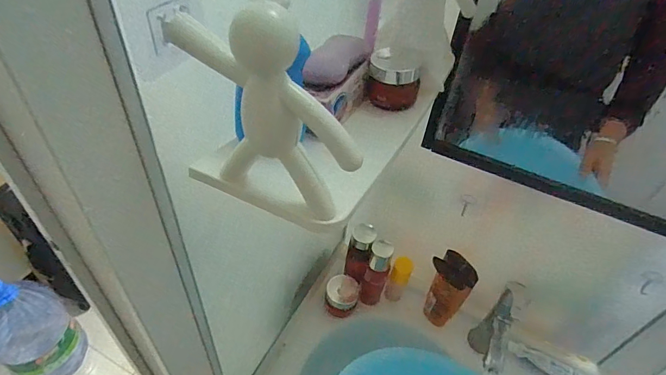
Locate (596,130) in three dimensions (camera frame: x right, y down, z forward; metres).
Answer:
(0.623, -0.136, 0.985)

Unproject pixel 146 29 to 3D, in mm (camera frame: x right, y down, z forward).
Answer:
(-100, -85, 222)

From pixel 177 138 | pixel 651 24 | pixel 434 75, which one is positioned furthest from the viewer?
pixel 651 24

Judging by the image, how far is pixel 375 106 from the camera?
0.393m

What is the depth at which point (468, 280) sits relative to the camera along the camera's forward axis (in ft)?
2.115

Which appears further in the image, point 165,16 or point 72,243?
point 72,243

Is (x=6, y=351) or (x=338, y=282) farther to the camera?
(x=6, y=351)

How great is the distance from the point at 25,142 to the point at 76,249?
9.2 centimetres

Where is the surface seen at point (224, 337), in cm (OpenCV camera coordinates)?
(-13.3, 18.5, 51.2)

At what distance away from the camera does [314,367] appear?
73.3 centimetres

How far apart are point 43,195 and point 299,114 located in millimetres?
165

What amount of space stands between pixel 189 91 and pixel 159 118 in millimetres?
28

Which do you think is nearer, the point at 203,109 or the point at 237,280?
the point at 203,109

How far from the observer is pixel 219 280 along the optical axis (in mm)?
446

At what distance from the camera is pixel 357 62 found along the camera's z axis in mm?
384

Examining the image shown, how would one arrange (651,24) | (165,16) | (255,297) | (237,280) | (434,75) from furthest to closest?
(651,24) → (255,297) → (237,280) → (434,75) → (165,16)

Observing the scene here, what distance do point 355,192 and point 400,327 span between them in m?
0.580

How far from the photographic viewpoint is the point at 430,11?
1.214 ft

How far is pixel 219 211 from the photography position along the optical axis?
37.7 centimetres

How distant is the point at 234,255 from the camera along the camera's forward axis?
0.460 metres

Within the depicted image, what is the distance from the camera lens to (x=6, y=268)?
1.556 meters

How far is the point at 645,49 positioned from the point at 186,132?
1061mm

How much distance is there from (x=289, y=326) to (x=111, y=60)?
623 mm
